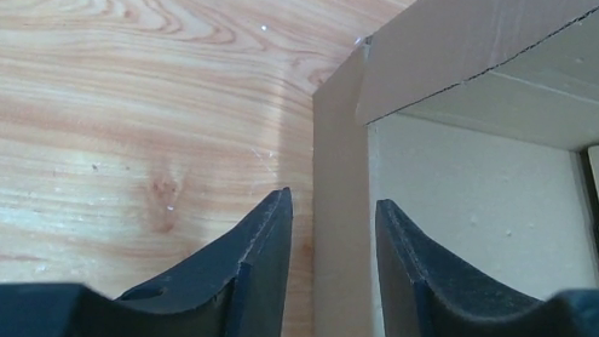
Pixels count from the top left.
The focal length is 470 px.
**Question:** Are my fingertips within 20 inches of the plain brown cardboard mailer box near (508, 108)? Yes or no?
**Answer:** Yes.

